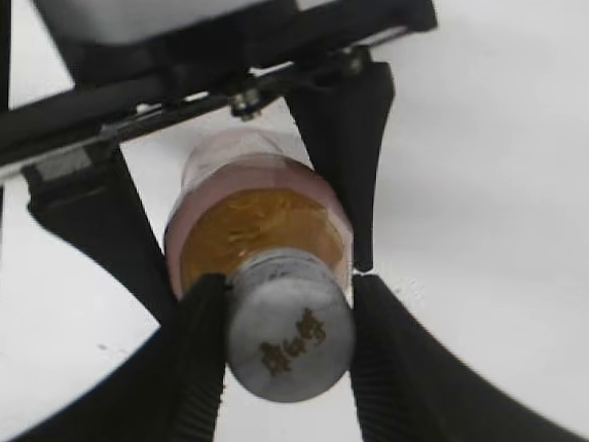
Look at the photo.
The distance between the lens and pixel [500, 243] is 35.9 centimeters.
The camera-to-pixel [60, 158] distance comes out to 12.9 centimeters.
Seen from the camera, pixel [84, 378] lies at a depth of 32.7 centimeters.
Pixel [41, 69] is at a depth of 28.2 centimeters.
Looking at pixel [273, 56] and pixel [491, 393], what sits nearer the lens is pixel [491, 393].
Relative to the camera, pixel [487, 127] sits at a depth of 33.7 centimeters.
